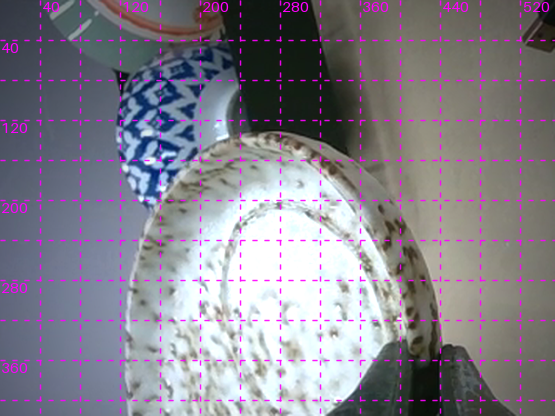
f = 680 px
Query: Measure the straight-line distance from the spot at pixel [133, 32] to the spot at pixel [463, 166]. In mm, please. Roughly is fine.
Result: 239
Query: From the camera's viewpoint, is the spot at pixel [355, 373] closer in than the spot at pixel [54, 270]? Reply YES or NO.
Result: YES
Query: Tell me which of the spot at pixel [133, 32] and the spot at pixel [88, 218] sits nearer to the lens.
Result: spot at pixel [133, 32]
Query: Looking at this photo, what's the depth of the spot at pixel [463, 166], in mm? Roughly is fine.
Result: 304
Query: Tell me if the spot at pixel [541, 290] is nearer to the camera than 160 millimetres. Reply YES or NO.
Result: NO
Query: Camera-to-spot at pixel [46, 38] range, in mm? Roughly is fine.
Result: 748
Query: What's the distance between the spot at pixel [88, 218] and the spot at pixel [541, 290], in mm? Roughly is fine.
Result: 574
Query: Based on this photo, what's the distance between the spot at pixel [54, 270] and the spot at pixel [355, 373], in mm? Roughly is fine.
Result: 633
